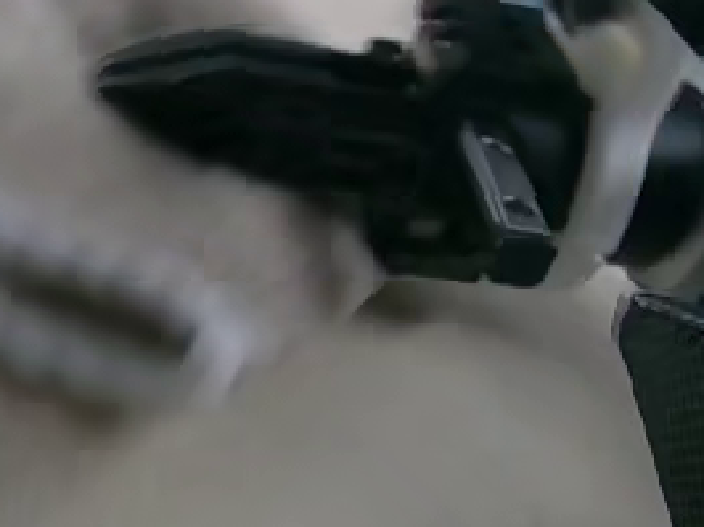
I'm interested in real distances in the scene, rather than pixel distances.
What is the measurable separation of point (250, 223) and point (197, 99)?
30mm

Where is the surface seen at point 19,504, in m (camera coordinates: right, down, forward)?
(-0.051, 0.037, 0.155)

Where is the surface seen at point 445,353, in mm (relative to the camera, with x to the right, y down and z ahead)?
(21, 21, 255)

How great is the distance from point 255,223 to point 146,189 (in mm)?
25

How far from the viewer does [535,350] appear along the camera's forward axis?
27.9 centimetres

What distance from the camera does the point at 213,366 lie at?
17.5 centimetres

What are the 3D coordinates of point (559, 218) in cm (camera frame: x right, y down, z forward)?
(4.4, -1.0, 24.0)

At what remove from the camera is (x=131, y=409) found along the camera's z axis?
0.18 meters

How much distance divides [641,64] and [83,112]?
0.12m

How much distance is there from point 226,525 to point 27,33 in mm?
120

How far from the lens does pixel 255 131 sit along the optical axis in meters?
0.23

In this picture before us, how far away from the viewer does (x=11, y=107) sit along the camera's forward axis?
0.676ft

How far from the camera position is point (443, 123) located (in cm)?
23.2

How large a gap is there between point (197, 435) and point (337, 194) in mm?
75

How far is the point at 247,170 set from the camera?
0.24 meters

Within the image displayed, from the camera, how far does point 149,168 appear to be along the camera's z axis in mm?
222

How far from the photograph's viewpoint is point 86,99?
0.23m
